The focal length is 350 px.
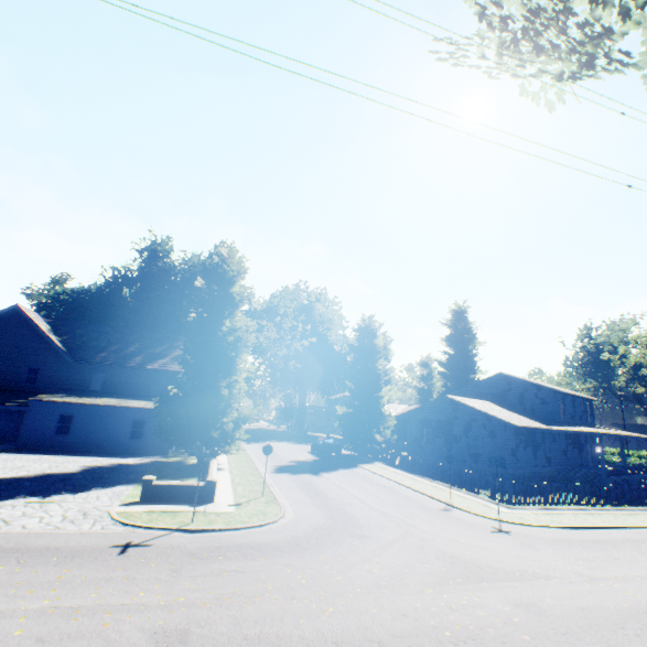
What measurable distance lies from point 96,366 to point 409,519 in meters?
30.4

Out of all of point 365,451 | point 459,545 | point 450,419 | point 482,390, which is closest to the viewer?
point 459,545

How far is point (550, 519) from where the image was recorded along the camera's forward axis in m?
16.5

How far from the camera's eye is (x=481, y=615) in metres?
7.88

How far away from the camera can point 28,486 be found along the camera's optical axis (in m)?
15.7

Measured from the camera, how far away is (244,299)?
27587 millimetres

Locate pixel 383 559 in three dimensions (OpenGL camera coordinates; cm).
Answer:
(178, -700, -1057)

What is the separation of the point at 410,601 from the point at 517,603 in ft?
8.81

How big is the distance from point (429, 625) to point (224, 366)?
70.3ft

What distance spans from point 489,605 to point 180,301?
147 feet

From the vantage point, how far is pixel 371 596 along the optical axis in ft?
27.3

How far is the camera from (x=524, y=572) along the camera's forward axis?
1039 centimetres

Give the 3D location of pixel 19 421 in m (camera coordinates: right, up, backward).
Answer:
(-25.56, -8.24, -30.29)

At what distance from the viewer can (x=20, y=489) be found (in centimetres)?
1512

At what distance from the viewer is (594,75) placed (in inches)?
258

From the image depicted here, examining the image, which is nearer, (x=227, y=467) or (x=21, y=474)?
(x=21, y=474)

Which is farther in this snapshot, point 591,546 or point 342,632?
point 591,546

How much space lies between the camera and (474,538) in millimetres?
13175

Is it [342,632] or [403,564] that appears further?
[403,564]

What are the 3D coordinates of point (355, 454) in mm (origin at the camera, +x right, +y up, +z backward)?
(3506, -14223, -38479)

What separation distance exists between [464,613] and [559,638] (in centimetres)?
181

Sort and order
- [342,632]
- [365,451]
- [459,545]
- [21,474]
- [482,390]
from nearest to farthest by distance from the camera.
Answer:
[342,632]
[459,545]
[21,474]
[365,451]
[482,390]

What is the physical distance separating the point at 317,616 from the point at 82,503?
11.3 meters
